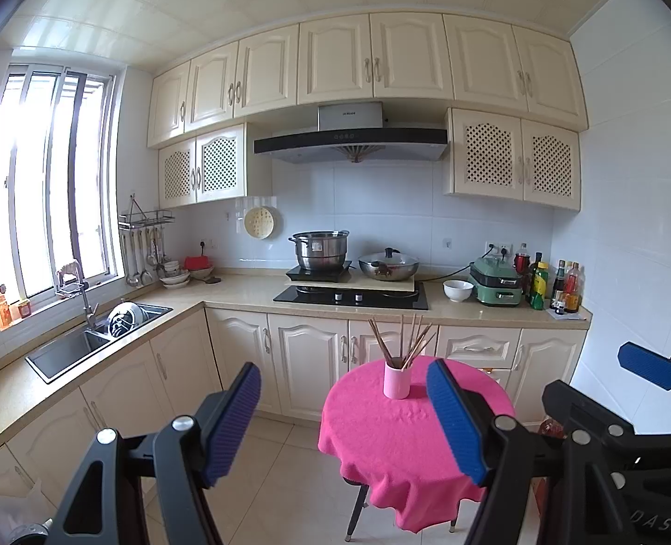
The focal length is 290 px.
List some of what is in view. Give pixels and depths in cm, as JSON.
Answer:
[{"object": "beige counter", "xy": [246, 286], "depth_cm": 166.7}, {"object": "steel pot", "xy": [321, 250], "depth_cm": 141.3}, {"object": "lidded wok", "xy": [388, 264], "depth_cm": 131.8}, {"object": "pink cloth", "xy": [405, 451], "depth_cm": 56.1}, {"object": "wall rack", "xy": [144, 223], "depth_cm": 154.2}]

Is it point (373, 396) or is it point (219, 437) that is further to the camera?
point (373, 396)

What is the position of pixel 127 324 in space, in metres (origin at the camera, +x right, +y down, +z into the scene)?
(-1.007, 0.229, 1.099)

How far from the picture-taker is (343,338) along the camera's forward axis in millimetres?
1279

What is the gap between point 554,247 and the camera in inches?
54.24

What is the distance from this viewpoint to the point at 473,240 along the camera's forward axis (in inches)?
60.91

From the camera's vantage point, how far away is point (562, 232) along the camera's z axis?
1.271 metres

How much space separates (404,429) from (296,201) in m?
1.482

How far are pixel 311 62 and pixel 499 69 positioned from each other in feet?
2.956

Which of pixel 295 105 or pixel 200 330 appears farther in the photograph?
pixel 200 330

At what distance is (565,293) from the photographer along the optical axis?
1070 millimetres

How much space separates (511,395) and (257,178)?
1.833 metres

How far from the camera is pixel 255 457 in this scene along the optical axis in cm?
124.4

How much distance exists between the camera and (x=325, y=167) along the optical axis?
167.6 cm

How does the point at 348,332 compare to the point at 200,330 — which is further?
the point at 200,330

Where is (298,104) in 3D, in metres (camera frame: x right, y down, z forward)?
(-0.180, -0.815, 1.205)

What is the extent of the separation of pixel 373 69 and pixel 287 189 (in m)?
0.935

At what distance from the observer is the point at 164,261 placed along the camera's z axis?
1731 millimetres
